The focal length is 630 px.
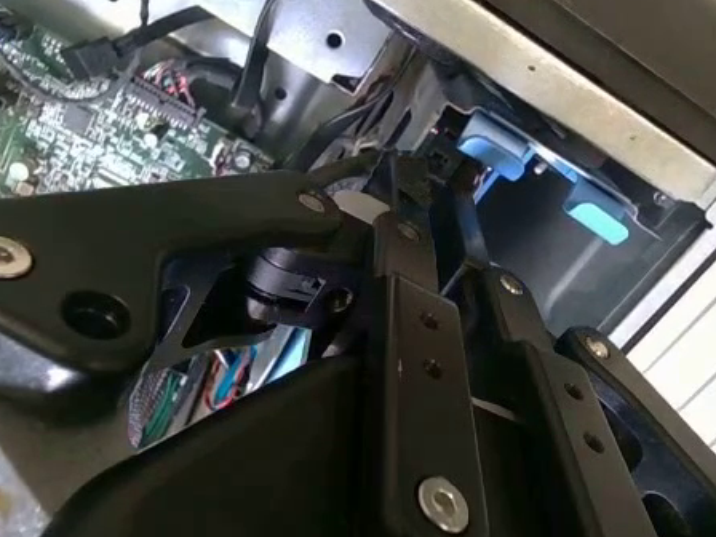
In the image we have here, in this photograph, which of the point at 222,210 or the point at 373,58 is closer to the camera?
the point at 222,210

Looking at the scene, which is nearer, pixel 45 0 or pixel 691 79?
pixel 691 79

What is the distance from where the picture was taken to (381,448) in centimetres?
6.9

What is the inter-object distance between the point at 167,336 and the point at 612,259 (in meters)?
0.134

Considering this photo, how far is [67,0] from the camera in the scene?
0.902 ft

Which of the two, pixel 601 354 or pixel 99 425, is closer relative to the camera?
pixel 99 425

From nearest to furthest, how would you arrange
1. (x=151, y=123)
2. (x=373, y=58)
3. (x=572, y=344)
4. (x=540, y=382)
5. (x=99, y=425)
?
1. (x=99, y=425)
2. (x=540, y=382)
3. (x=572, y=344)
4. (x=373, y=58)
5. (x=151, y=123)

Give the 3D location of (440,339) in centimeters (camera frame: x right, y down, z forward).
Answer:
(1.2, 1.0, 9.0)

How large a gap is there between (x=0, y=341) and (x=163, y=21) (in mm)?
221

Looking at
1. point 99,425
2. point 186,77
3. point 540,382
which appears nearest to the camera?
point 99,425

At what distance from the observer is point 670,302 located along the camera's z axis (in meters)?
0.154

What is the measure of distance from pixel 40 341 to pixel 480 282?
0.263ft

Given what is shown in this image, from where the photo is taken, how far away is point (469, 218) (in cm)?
14.4

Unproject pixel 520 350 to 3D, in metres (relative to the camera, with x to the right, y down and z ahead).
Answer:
(0.026, 0.013, 0.099)

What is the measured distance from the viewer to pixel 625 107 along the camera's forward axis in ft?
0.424

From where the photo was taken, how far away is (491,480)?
8.0cm

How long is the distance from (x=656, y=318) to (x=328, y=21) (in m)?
0.126

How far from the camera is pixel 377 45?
7.56 inches

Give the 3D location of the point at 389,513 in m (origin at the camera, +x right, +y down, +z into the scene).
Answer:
(0.003, 0.024, 0.062)

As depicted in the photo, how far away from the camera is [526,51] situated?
124 millimetres

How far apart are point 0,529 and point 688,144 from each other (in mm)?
137

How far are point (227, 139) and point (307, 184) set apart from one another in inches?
7.37

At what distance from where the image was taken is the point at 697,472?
0.304ft
